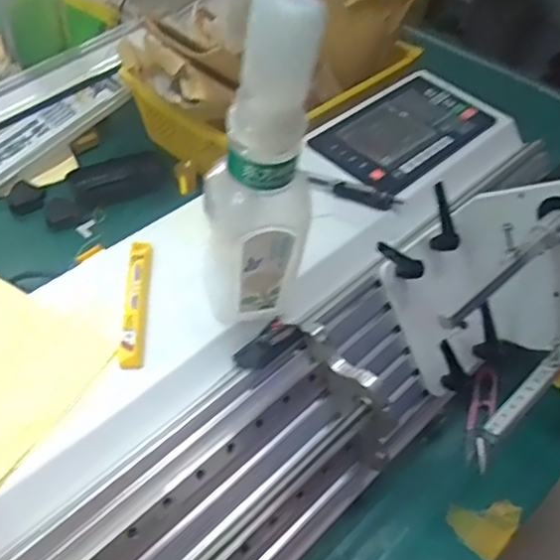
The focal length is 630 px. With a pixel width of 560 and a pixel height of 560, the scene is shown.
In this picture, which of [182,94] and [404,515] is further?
[182,94]

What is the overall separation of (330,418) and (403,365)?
0.089m

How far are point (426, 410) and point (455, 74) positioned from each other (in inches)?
29.13

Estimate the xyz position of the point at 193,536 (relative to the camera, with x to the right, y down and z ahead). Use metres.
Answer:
(-0.061, 0.179, 0.437)

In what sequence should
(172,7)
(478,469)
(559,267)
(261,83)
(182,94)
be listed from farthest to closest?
(172,7)
(182,94)
(478,469)
(559,267)
(261,83)

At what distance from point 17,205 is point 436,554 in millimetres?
539

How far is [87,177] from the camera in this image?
691 mm

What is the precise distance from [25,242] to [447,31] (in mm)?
2293

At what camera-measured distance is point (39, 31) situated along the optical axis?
0.740 metres

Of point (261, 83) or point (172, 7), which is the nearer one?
point (261, 83)

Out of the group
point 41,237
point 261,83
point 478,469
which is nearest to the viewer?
point 261,83

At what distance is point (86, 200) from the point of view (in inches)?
27.20

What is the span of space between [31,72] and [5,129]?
0.361 feet

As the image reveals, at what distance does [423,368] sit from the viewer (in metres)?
0.500

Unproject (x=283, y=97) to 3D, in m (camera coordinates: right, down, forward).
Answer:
(0.002, -0.091, 0.319)

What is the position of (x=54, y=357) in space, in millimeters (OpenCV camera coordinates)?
(-141, 49, 392)

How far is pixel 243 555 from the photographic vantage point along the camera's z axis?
1.283ft

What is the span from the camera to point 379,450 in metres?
0.452

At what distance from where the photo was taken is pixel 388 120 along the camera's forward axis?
22.82 inches

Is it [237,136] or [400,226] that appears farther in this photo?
[400,226]

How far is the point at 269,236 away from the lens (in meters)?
0.368

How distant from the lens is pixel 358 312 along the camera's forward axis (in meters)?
0.509

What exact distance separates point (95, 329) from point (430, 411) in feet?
0.875
